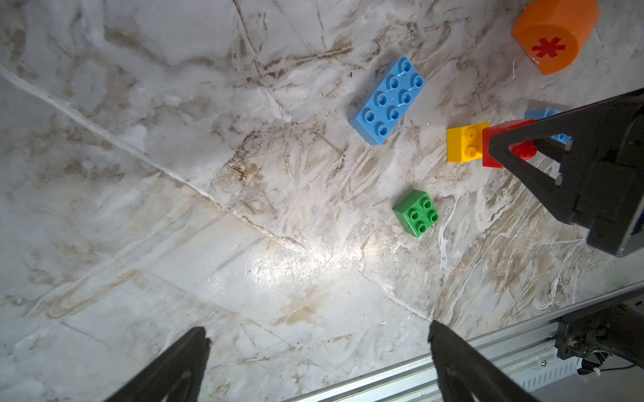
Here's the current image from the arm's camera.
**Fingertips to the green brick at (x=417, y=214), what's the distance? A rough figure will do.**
0.16 m.

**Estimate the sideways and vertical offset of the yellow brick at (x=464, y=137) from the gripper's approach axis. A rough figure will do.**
Right by 0.14 m, up by 0.05 m.

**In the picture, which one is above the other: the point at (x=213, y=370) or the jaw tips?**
The jaw tips.

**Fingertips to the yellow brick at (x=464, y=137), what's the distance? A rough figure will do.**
0.22 m.

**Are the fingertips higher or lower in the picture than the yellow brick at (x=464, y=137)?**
Lower.

